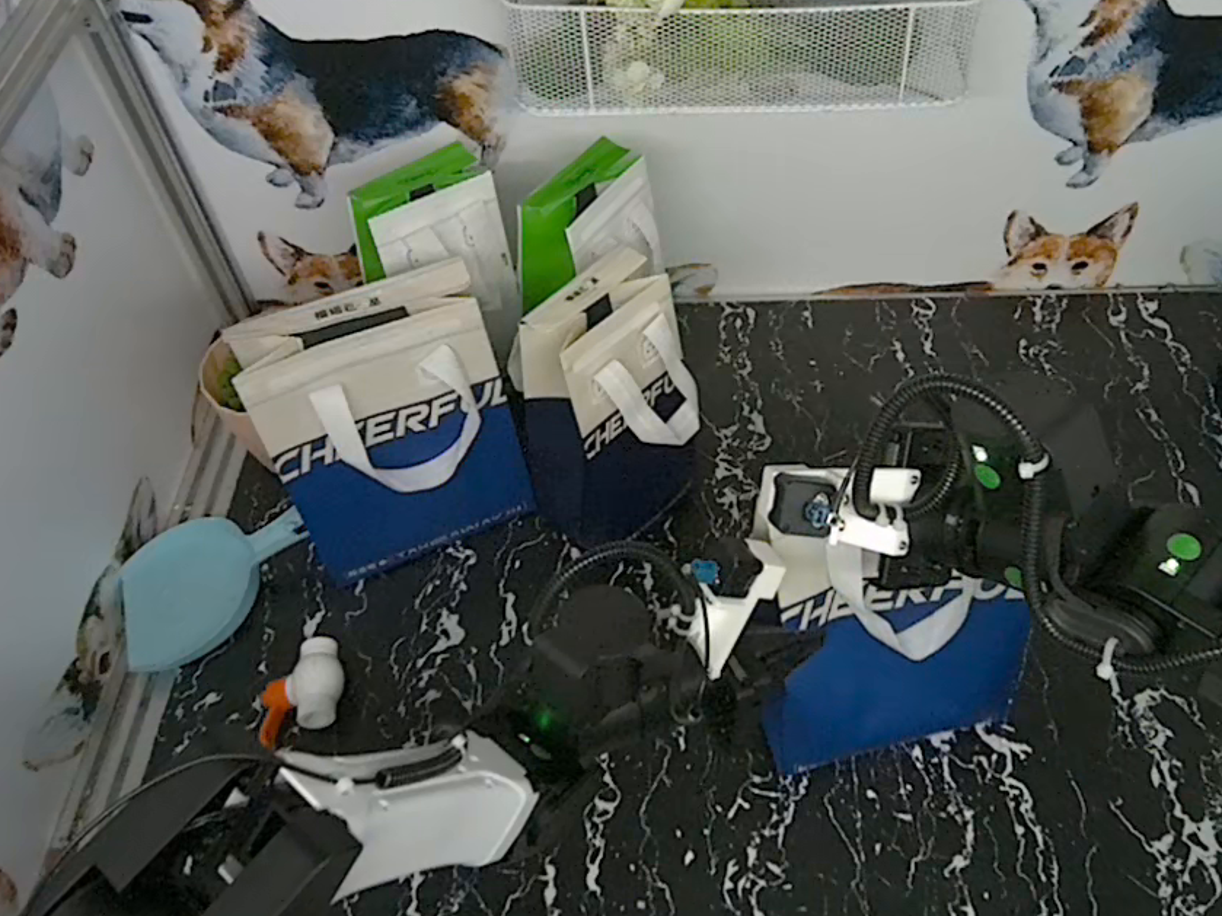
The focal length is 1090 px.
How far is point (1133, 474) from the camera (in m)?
1.092
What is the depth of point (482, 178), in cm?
97.8
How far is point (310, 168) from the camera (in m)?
1.131
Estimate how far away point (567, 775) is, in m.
0.673
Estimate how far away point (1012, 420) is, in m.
0.518
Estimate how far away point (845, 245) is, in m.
1.233
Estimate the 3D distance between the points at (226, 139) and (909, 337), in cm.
74.5
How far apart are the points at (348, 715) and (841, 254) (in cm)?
70.6
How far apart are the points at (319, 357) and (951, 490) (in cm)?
50.2
